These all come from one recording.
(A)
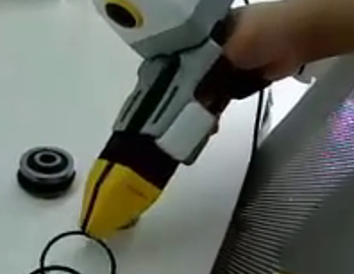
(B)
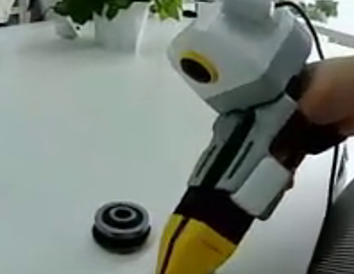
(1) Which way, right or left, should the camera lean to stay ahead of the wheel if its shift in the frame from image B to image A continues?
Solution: Left
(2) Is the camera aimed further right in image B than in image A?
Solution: No
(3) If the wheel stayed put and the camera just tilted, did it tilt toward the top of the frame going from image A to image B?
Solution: Yes
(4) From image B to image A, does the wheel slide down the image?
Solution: No
